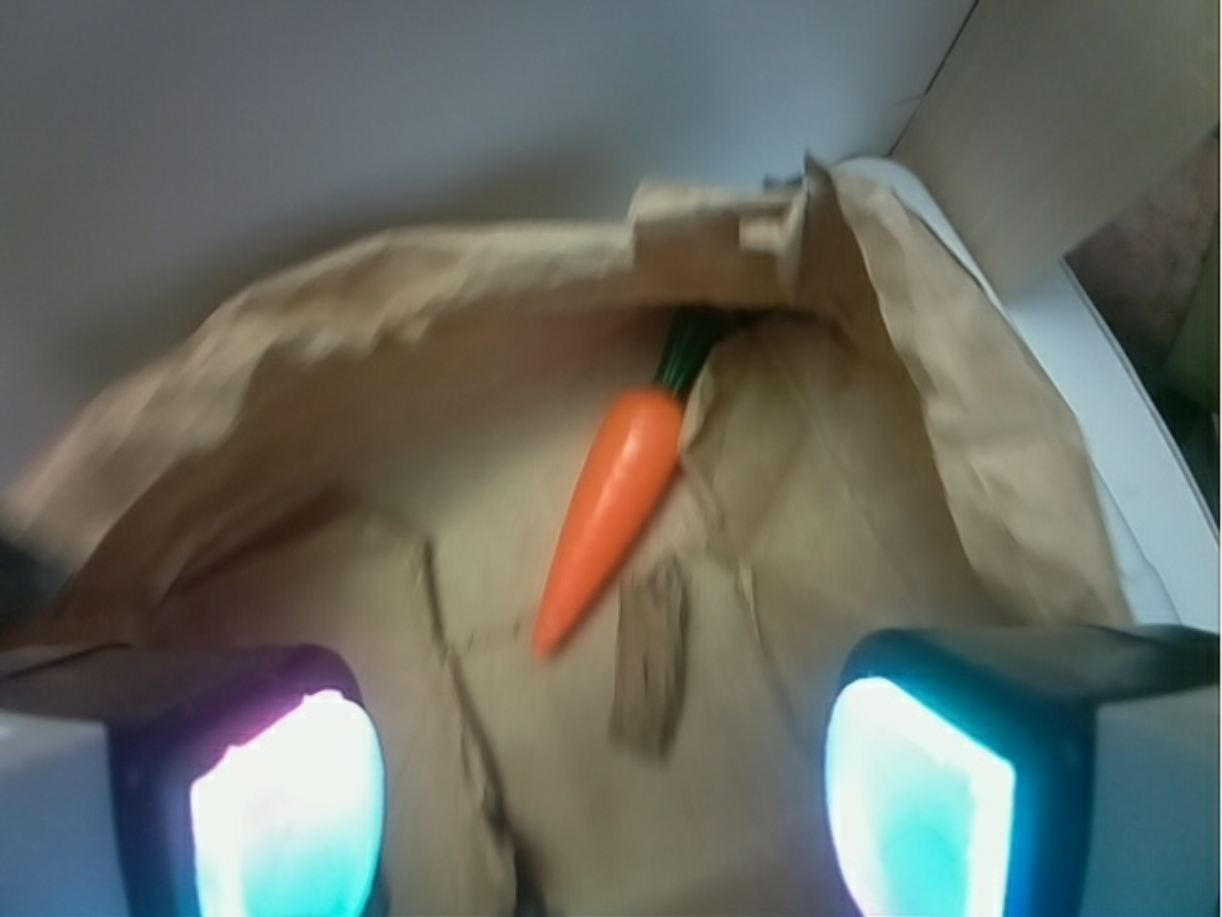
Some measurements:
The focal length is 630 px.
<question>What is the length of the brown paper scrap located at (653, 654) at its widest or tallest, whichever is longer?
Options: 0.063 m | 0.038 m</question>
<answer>0.063 m</answer>
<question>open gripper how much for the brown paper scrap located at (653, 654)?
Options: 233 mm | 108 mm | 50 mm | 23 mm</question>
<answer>23 mm</answer>
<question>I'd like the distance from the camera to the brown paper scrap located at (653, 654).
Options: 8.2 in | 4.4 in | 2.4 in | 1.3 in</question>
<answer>8.2 in</answer>
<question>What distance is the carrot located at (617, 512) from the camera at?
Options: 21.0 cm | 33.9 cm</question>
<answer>21.0 cm</answer>
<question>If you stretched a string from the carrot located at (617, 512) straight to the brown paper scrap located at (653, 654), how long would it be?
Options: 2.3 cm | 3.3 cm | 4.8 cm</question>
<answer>4.8 cm</answer>
